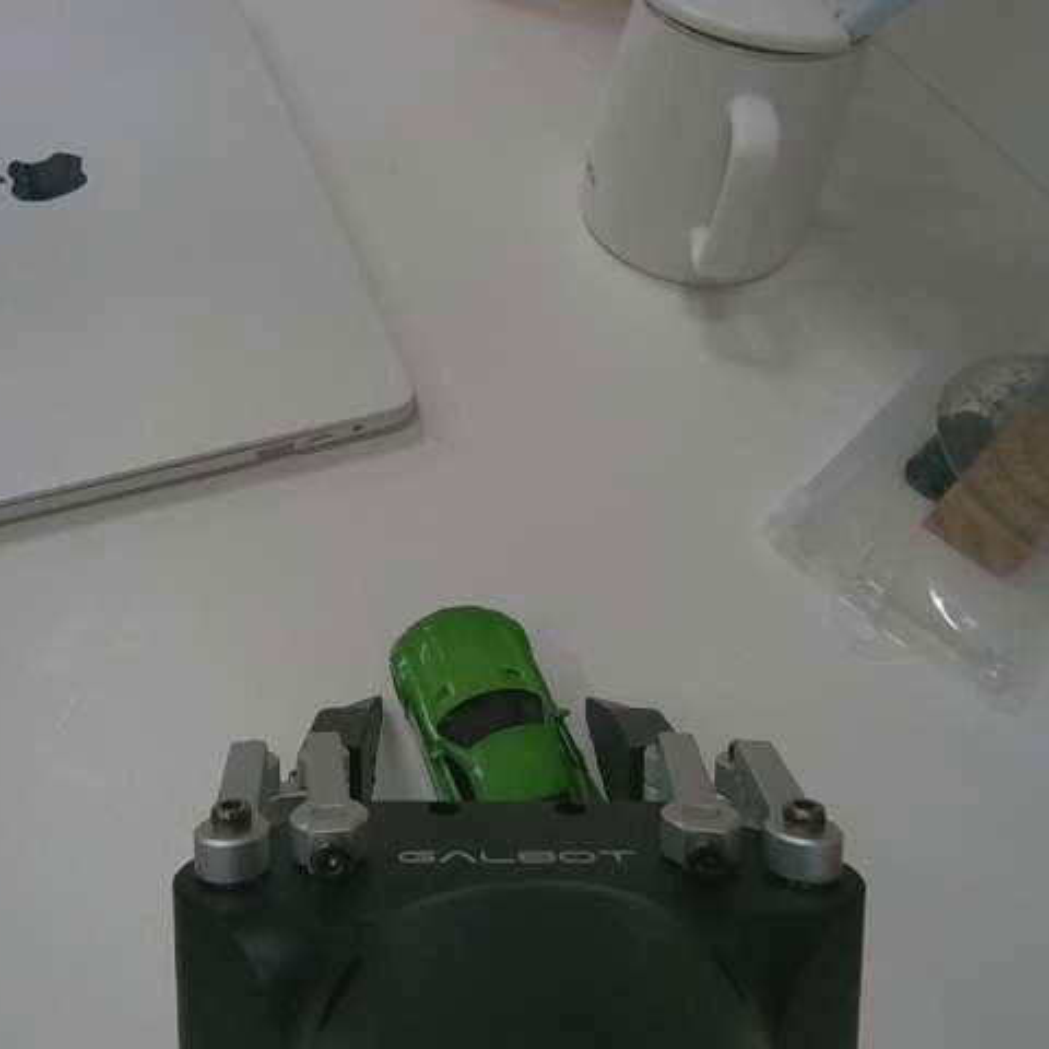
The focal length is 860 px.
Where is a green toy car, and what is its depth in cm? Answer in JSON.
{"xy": [470, 689], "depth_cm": 21.8}
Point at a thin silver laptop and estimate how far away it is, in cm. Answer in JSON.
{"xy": [57, 274], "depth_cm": 30.5}
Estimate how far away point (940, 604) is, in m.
0.260
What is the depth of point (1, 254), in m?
0.310
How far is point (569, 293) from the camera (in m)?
0.335
